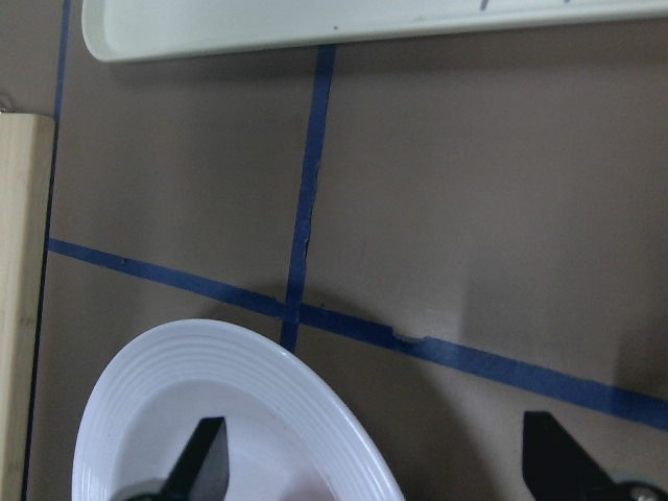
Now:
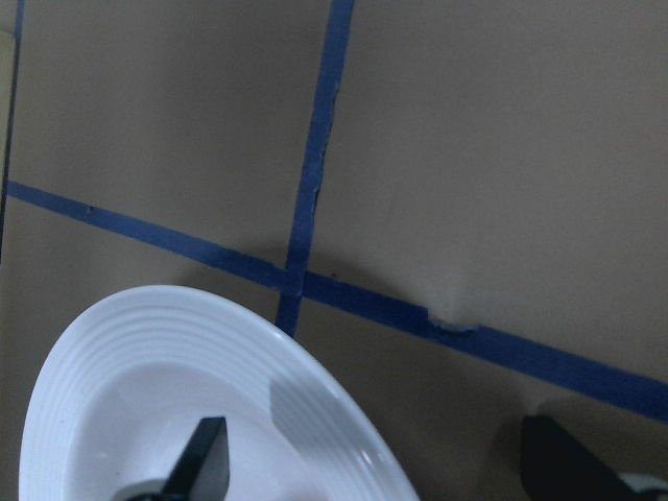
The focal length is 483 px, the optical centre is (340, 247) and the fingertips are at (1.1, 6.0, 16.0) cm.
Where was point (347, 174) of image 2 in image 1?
[328, 229]
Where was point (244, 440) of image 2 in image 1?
[260, 441]
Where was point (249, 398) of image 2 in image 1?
[263, 402]
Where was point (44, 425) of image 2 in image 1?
[93, 440]
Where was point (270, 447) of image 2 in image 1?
[281, 444]
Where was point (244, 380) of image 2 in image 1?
[258, 388]
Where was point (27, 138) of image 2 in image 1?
[66, 202]
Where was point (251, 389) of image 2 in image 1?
[263, 395]
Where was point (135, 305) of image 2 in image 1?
[167, 336]
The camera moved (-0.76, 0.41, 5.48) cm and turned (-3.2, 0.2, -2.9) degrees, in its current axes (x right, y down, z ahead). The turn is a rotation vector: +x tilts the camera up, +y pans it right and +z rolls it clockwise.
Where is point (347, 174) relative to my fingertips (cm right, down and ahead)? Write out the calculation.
In image 1: (328, 229)
Lens distortion: small
Without the rotation = (328, 229) rotated by (3.2, -0.2, 2.9) degrees = (328, 201)
Shift in y = 201 - 174 = 27 px
Pixels from centre = 201 - 247 = -46 px
Depth = (focal length × move down - pixels from centre × move ahead) / shift = (483 × 0.41 - (-46) × 5.48) / 27 = (198.03 - (-252.08)) / 27 = 450.11 / 27 = 16.7 cm
Right of the camera = (x - centre x) × depth / focal length = (347 - 340) × 16.7 / 483 = 0.2 cm
Down from the camera = (y - centre y) × depth / focal length = (174 - 247) × 16.7 / 483 = -2.5 cm
From the fingertips = (right, down, depth) - fingertips = (0.2, -2.5, 16.7) - (1.1, 6.0, 16.0) = (-0.9, -8.5, 0.7) cm
Between the fingers? no
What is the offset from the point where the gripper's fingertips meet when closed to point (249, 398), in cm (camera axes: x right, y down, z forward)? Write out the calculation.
In image 1: (263, 402)
Lens distortion: small
Without the rotation = (263, 402) rotated by (3.2, -0.2, 2.9) degrees = (256, 369)
Shift in y = 369 - 398 = -29 px
Pixels from centre = 369 - 247 = 122 px
Depth = (focal length × move down - pixels from centre × move ahead) / shift = (483 × 0.41 - 122 × 5.48) / (-29) = (198.03 - 668.56) / (-29) = -470.53 / (-29) = 16.2 cm
Right of the camera = (x - centre x) × depth / focal length = (249 - 340) × 16.2 / 483 = -3.1 cm
Down from the camera = (y - centre y) × depth / focal length = (398 - 247) × 16.2 / 483 = 5.1 cm
From the fingertips = (right, down, depth) - fingertips = (-3.1, 5.1, 16.2) - (1.1, 6.0, 16.0) = (-4.2, -0.9, 0.2) cm
Between the fingers? maybe
